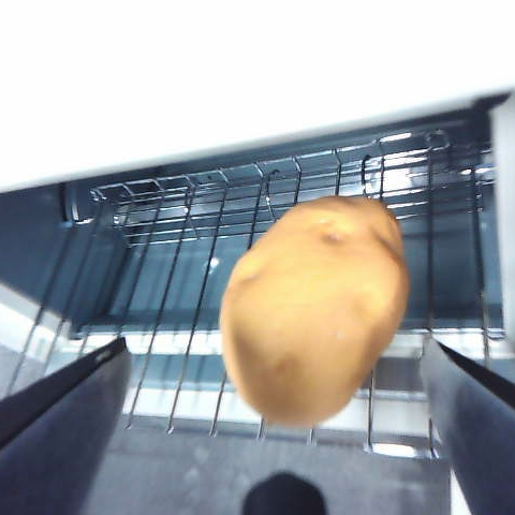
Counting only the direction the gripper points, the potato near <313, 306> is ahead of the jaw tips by 20 mm.
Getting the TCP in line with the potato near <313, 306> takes 12 mm right and 3 mm up.
